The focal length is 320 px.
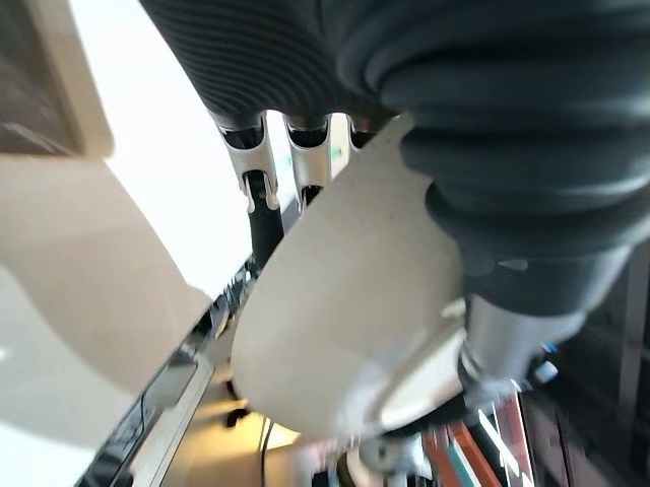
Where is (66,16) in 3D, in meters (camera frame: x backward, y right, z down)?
(-0.132, -0.113, -0.104)

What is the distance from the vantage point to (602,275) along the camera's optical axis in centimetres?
6.0

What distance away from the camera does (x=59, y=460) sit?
5.33 inches

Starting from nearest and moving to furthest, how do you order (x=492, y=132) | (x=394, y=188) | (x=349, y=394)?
(x=492, y=132)
(x=394, y=188)
(x=349, y=394)

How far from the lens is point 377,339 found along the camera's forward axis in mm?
97

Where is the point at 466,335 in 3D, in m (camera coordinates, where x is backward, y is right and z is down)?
(-0.088, 0.037, 0.020)

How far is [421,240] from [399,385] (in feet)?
0.189

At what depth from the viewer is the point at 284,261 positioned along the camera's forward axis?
91 millimetres

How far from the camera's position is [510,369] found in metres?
0.083

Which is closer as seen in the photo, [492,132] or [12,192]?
[492,132]

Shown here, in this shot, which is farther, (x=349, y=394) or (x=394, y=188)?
(x=349, y=394)

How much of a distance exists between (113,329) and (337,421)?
13.1cm

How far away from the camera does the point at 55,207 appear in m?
0.133

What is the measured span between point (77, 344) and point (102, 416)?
4.5 centimetres

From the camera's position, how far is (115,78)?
0.168 meters

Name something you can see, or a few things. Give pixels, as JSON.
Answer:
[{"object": "plate", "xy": [345, 295]}]

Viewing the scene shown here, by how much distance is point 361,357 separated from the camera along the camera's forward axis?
101 millimetres

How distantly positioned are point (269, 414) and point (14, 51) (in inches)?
6.61
